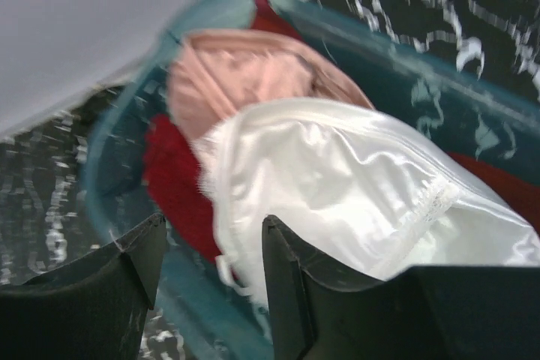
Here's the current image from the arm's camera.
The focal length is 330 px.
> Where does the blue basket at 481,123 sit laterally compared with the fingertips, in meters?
right 0.212 m
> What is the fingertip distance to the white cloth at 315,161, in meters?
0.096 m
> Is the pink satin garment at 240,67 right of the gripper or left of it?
right
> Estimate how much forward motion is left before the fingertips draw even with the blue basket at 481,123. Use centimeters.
11.7 cm
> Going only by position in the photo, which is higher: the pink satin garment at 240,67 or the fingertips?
the pink satin garment at 240,67
